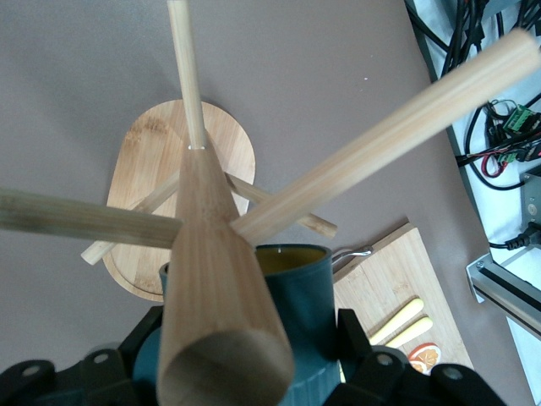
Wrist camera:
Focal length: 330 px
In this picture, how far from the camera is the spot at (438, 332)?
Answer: 0.480 metres.
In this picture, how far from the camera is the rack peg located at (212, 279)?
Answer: 0.071 metres.
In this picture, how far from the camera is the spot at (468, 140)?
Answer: 0.403 metres.
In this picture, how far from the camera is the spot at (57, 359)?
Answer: 0.367 metres.
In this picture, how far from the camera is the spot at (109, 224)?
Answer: 0.087 metres.
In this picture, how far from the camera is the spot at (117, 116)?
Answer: 0.300 metres.
